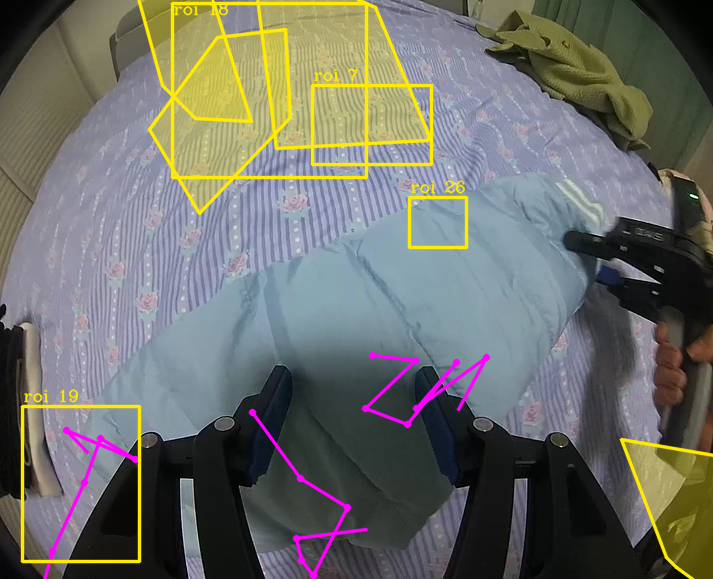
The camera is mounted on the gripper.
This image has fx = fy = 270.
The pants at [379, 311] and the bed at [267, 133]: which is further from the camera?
the bed
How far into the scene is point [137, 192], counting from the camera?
231mm
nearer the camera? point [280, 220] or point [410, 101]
point [280, 220]
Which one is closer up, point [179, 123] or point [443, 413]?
point [443, 413]
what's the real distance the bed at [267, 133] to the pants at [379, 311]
243mm
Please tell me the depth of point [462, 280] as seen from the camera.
133mm
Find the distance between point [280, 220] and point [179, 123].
278mm
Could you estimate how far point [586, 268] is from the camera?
147mm
